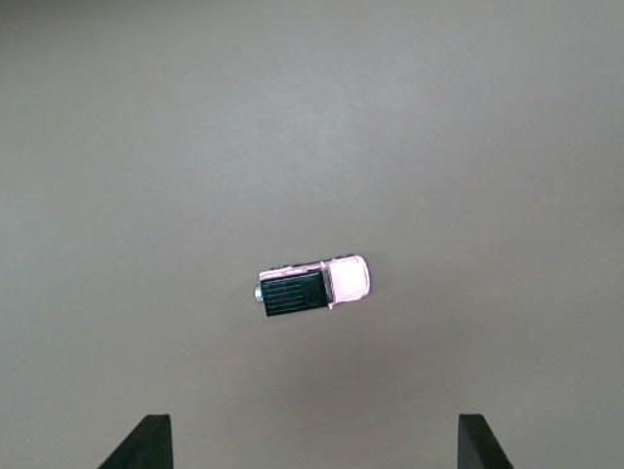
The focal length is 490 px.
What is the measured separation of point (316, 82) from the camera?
568 mm

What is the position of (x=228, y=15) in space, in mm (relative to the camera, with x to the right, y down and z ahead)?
(-95, -252, 567)

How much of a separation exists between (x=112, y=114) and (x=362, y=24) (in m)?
0.311

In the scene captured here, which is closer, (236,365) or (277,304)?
(277,304)

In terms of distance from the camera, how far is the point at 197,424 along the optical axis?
0.615 meters

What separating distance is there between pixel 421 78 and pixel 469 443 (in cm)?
49.7

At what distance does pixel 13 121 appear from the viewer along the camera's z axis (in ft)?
1.952

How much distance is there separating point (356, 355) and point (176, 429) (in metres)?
0.245

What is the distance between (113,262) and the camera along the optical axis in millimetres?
604

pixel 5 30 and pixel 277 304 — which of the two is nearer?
pixel 277 304

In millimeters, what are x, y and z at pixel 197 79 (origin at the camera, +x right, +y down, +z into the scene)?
(-133, -180, 576)

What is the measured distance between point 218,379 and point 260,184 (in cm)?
24.5

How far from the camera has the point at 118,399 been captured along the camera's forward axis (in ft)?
2.030

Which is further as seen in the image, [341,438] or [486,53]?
[341,438]

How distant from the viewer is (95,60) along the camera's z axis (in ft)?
1.910

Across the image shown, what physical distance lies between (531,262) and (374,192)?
210mm

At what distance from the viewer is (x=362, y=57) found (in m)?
0.561

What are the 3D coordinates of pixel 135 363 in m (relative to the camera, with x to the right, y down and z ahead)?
(-0.217, 0.159, 0.613)

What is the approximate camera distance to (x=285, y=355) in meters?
0.601

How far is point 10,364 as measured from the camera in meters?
0.623

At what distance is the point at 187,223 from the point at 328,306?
0.197 m
